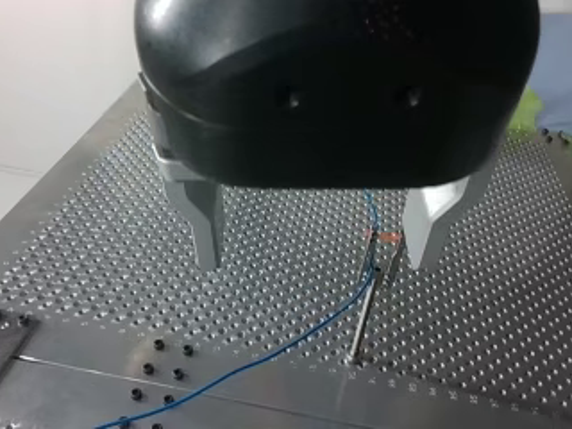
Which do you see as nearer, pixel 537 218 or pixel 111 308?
pixel 111 308

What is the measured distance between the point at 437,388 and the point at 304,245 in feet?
0.798

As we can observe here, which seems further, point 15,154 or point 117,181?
point 15,154

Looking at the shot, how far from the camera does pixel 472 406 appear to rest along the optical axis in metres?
0.526

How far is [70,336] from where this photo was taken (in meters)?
0.543

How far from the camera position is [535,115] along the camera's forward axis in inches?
42.41

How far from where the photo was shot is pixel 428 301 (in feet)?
2.100

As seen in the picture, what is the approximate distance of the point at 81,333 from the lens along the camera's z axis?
548mm

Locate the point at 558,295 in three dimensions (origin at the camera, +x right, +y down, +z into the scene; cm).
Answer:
(33.4, 10.0, 67.2)

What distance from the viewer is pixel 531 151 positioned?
38.57 inches

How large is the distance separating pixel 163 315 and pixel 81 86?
1323mm

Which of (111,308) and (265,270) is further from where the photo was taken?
(265,270)

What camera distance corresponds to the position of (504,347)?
1.946 feet

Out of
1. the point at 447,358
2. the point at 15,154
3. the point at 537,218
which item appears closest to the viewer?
the point at 447,358

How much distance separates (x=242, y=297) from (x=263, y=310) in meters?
0.030

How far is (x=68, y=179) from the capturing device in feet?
2.503

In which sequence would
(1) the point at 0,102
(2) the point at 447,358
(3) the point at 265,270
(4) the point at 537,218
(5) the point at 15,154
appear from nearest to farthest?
(2) the point at 447,358
(3) the point at 265,270
(4) the point at 537,218
(1) the point at 0,102
(5) the point at 15,154

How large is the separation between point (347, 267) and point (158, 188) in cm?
29.4

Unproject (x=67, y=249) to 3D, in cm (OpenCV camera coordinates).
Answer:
(-26.3, 4.2, 64.8)

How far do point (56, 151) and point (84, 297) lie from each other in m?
1.428

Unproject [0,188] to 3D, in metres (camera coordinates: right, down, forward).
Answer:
(-0.989, -0.090, 1.878)

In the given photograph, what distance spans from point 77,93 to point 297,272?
4.349 ft

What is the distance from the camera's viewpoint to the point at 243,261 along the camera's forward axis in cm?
66.2
